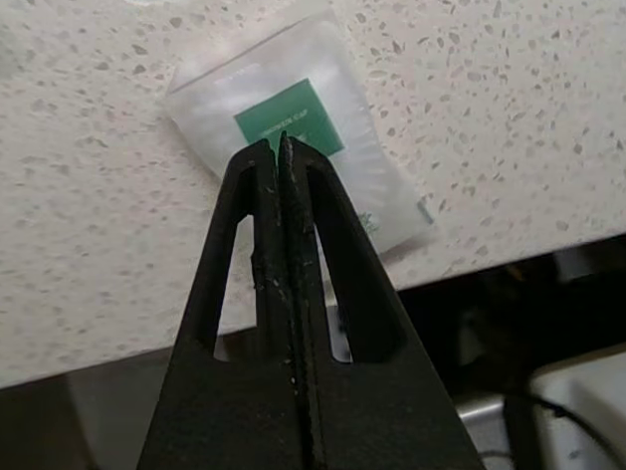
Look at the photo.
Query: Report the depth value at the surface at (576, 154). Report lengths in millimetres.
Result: 264
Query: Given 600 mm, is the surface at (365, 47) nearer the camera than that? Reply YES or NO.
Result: YES
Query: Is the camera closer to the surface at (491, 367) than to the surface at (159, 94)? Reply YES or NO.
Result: NO
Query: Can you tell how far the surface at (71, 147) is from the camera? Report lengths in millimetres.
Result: 226
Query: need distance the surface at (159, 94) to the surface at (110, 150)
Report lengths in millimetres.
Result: 28
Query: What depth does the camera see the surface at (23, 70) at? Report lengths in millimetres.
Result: 216
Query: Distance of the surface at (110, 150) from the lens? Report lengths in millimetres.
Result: 229
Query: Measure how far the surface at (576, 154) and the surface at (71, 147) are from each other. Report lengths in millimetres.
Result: 193
